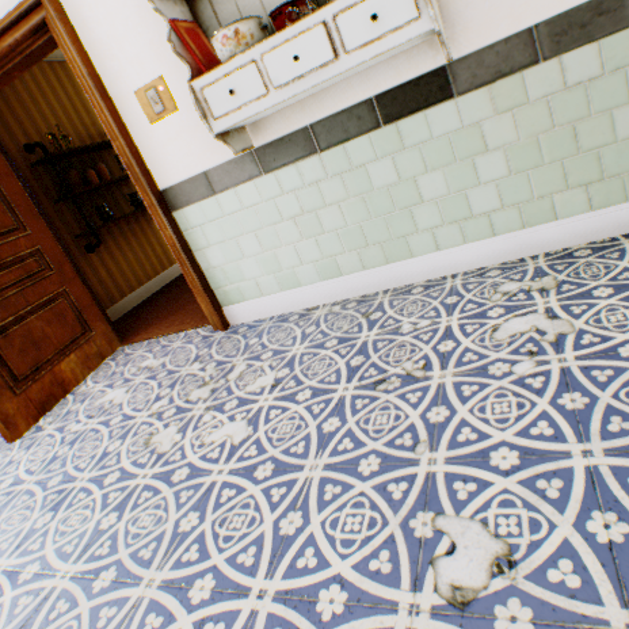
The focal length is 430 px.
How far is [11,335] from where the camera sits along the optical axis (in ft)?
10.5

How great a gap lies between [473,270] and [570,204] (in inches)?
23.8

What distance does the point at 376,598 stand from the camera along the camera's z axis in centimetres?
114

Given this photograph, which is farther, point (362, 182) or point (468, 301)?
point (362, 182)

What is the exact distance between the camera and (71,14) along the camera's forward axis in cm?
256

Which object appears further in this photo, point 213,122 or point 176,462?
point 213,122

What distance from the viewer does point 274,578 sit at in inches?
51.9

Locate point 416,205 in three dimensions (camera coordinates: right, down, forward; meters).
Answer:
(0.60, -0.64, 2.46)

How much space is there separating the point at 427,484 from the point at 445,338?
32.1 inches

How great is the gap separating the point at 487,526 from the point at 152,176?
2.81 m

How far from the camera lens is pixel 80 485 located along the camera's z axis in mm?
2218

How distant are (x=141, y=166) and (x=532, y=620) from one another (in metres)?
3.01

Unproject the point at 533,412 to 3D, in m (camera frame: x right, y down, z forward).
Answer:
(0.72, 0.31, 1.43)

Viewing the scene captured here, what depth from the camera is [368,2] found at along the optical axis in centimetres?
173

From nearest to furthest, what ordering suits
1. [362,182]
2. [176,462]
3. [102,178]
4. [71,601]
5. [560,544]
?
[560,544] < [71,601] < [176,462] < [362,182] < [102,178]

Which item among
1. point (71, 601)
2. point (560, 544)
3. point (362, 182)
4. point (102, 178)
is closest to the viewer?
point (560, 544)

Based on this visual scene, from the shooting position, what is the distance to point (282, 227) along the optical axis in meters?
2.82

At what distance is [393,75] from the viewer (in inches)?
84.6

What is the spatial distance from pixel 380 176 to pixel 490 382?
1.36 metres

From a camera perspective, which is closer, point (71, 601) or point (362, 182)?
point (71, 601)

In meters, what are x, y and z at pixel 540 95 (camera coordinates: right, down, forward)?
(1.10, -1.07, 1.99)

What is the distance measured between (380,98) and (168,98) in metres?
1.33

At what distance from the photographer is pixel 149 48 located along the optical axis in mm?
2502
